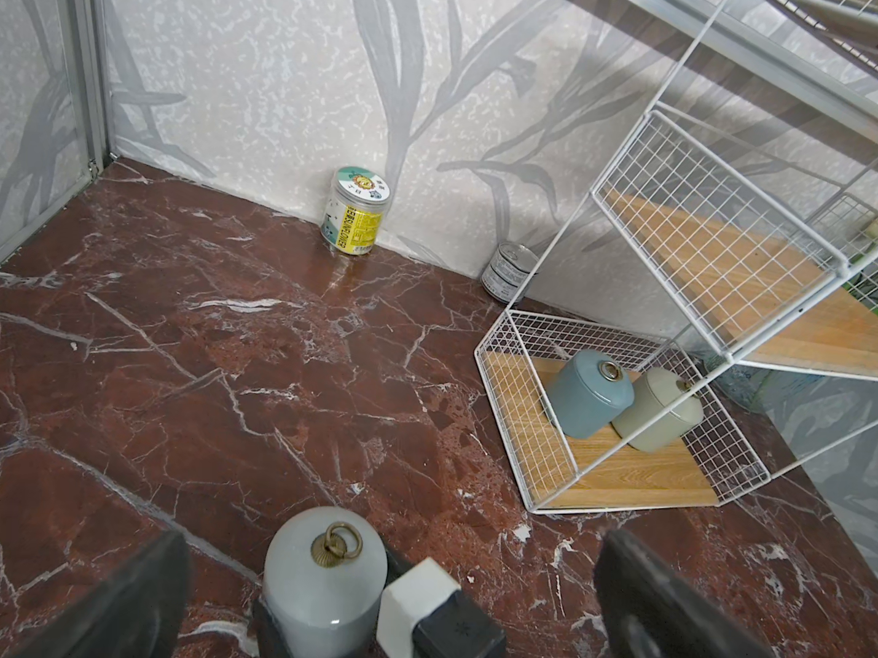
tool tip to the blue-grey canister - 42.0 centimeters
